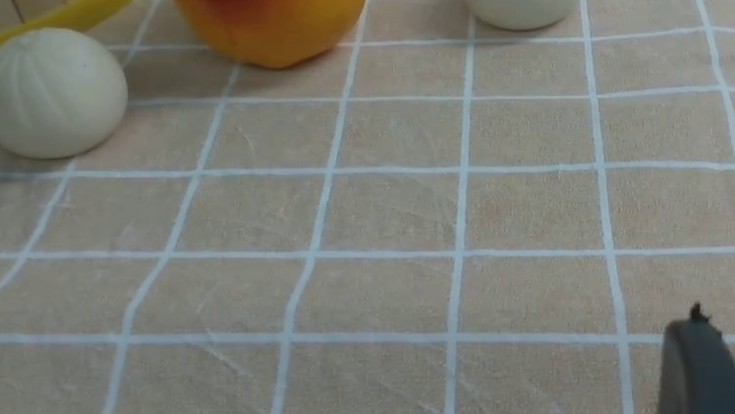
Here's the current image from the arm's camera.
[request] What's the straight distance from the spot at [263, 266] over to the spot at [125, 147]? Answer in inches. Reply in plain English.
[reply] The vector from the spot at [263, 266] to the spot at [125, 147] has a length of 3.4 inches.
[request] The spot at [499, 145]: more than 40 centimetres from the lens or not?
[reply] No
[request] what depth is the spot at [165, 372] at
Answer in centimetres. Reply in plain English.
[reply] From where the picture was taken, the spot at [165, 372] is about 26.6 centimetres away.
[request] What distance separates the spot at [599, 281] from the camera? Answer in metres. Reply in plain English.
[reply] In this image, the depth of the spot at [599, 281] is roughly 0.265 metres.
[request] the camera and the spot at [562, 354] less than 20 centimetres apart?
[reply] No
